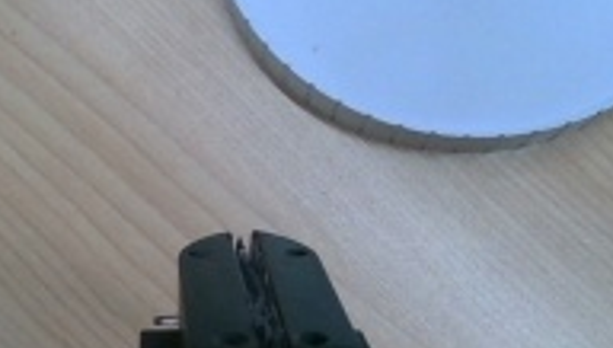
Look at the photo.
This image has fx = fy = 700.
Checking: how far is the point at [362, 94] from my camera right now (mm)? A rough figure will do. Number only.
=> 226
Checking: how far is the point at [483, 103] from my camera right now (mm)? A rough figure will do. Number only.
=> 228
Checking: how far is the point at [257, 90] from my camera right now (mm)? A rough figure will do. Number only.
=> 240
